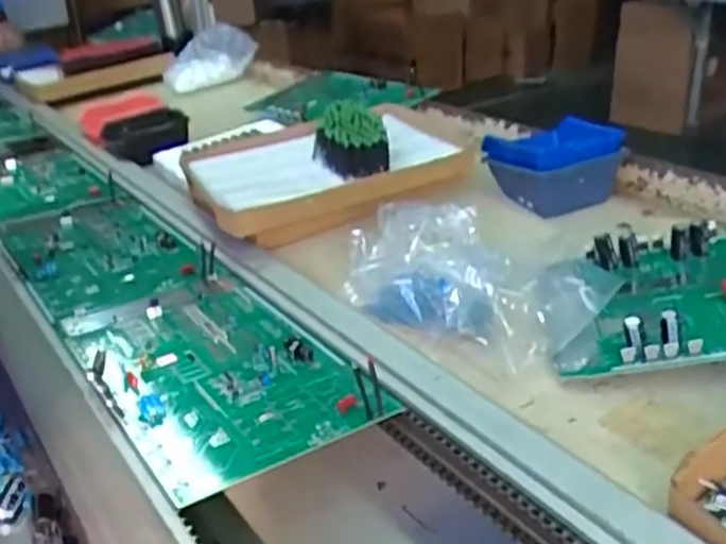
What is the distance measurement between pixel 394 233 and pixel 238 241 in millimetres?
217

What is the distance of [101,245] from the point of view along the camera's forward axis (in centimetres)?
95.1

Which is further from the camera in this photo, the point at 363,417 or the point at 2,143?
the point at 2,143

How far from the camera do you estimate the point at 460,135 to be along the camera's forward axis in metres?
1.178

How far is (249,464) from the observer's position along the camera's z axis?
542mm

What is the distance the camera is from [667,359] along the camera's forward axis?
0.587 meters

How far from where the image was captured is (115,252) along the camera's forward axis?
927 millimetres

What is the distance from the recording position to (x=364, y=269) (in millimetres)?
761

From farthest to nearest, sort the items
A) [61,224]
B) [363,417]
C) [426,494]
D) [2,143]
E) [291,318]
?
[2,143]
[61,224]
[291,318]
[426,494]
[363,417]

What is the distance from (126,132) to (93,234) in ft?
1.226

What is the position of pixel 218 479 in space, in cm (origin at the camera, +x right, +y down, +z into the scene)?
(-10.0, 14.3, 53.3)

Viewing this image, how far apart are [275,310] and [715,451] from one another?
0.409 metres

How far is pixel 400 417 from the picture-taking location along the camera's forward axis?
59.3 centimetres

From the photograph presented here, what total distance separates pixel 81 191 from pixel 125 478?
73.6 centimetres

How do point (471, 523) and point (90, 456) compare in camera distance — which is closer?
point (90, 456)

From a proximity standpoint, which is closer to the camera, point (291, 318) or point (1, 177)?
point (291, 318)

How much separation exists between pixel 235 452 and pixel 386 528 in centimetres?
16.2

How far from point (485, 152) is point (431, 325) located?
1.078 feet

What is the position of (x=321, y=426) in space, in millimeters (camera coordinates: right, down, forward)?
(-31, 115, 576)

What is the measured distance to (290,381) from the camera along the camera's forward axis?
2.085 feet

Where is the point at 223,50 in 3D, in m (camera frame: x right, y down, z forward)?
(-0.350, -0.555, 1.942)

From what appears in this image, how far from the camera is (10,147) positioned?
1537mm

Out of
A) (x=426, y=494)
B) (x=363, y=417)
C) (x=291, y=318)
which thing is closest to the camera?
(x=363, y=417)
